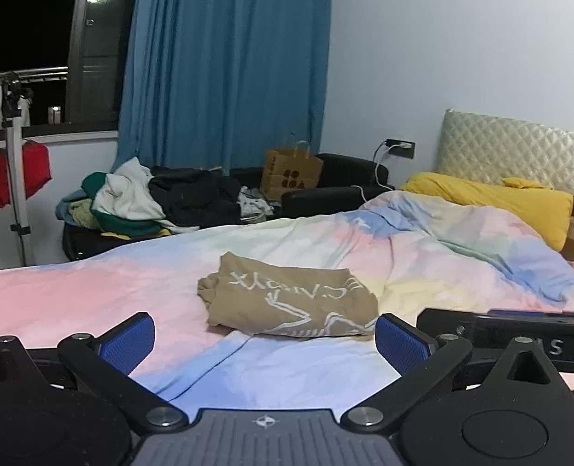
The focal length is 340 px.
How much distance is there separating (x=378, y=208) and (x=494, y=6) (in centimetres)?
118.1

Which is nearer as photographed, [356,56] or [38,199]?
[38,199]

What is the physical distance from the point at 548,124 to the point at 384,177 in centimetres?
96.6

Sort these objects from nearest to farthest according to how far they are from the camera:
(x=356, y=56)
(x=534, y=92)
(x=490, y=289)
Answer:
(x=490, y=289)
(x=534, y=92)
(x=356, y=56)

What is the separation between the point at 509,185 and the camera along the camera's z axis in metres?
1.189

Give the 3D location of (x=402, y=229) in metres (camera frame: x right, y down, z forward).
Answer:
(0.371, -0.011, 1.054)

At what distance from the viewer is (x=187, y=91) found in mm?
1692

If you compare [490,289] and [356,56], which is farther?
[356,56]

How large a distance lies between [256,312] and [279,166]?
149.5 cm

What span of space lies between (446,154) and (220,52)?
1.324m

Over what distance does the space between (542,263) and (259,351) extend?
0.815 metres

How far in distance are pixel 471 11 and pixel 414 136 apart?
2.499 feet

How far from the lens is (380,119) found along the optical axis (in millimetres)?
1842

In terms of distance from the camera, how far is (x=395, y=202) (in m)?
1.207

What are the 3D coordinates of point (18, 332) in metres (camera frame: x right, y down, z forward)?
(-0.391, 0.147, 0.371)

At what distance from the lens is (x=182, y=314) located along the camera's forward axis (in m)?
0.503

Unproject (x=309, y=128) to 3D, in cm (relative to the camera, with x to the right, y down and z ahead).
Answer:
(15.7, -69.6, 221.6)

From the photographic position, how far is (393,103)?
5.738 feet

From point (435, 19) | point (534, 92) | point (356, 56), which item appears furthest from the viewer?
point (356, 56)

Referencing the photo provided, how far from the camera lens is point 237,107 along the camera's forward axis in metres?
1.886

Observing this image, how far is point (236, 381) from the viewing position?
0.385 m

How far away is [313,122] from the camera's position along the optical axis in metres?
2.203

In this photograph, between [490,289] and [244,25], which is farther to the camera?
[244,25]
